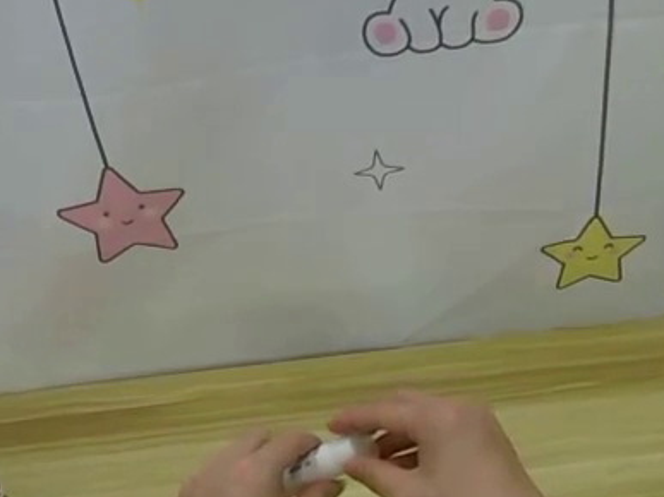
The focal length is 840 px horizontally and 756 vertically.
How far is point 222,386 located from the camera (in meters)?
0.802

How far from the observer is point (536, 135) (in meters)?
0.693

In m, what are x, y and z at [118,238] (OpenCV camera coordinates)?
(-0.184, -0.009, 0.719)

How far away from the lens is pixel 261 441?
515mm

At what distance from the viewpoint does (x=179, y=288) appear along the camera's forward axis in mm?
772

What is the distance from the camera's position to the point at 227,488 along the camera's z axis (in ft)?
1.510

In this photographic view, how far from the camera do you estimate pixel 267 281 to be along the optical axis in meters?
0.778

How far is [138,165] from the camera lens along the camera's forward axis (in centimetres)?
68.2

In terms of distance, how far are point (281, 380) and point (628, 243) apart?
0.344 metres

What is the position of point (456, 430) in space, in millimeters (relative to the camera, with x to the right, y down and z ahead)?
(69, 112, 459)

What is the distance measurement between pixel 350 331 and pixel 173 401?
186 millimetres

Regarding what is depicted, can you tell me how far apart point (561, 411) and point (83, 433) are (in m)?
0.434

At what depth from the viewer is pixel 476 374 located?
0.765 metres

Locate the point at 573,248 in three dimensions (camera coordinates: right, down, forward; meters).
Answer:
(0.214, 0.001, 0.758)

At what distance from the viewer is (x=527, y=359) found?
77.4 centimetres
